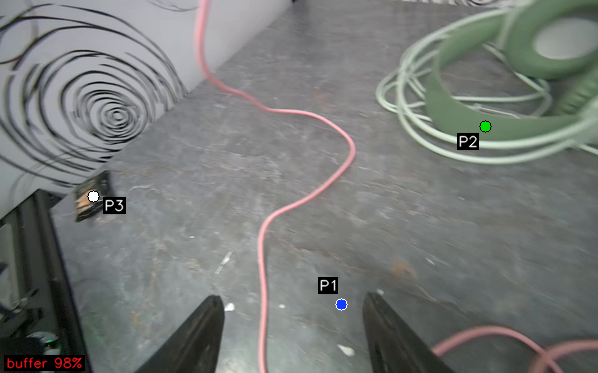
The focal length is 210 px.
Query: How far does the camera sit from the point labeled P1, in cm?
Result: 19.2
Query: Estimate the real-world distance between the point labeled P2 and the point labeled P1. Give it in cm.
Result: 20.4
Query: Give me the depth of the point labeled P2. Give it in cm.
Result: 19.4
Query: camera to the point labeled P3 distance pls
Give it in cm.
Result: 32.3
